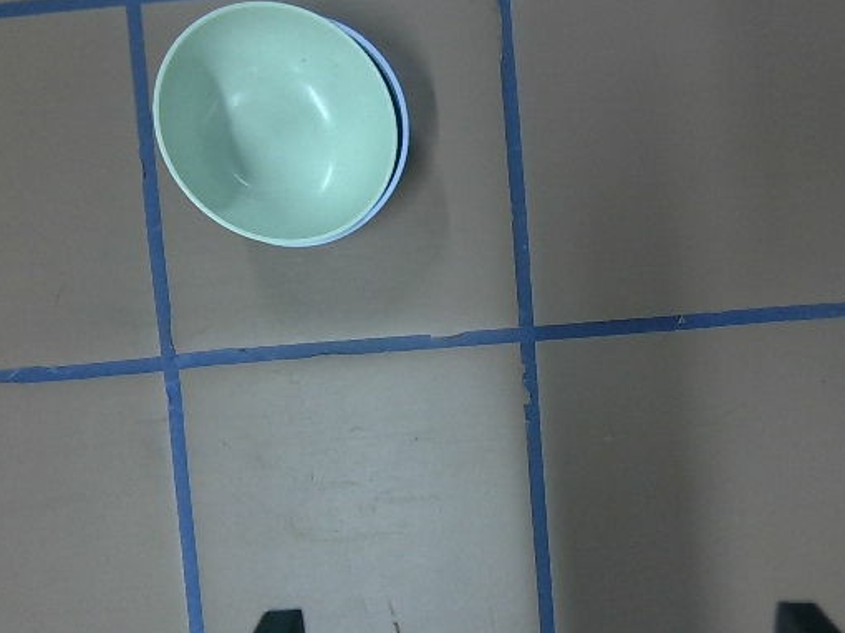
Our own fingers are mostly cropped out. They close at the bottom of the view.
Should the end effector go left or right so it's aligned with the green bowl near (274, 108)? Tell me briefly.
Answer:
The answer is left.
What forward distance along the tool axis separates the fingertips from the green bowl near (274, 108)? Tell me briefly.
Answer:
35 cm more.
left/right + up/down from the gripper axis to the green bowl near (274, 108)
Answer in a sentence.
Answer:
Move the gripper 14 cm to the left and 17 cm up.
